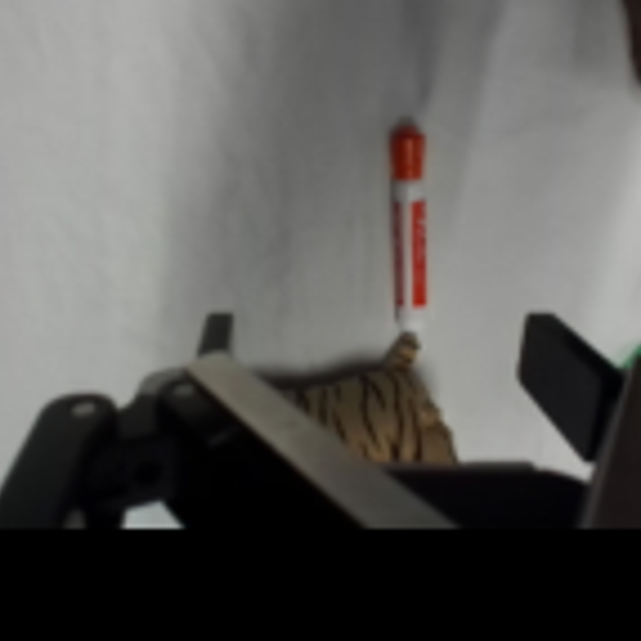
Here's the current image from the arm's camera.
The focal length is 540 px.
Input: nearer the camera? point (127, 253) or point (199, 42)
(1) point (127, 253)
(2) point (199, 42)
Output: 2
Input: depth of the red pen at (410, 221)
(1) 19.6 cm
(2) 31.5 cm
(3) 12.2 cm
Output: 2
Input: From the camera, how far is point (141, 298)?
(1) 68.1 cm
(2) 23.9 cm
(3) 48.0 cm
(4) 33.9 cm
Output: 4
Input: Looking at this photo, what's the depth of point (221, 338)?
(1) 12.8 cm
(2) 25.6 cm
Output: 1
Input: Point (132, 248) is how far from the camera?
(1) 32.5 cm
(2) 10.4 cm
(3) 18.4 cm
(4) 57.5 cm
Output: 1
Input: What depth would a depth sensor at the camera report for point (365, 154)?
(1) 15.8 cm
(2) 31.0 cm
Output: 2
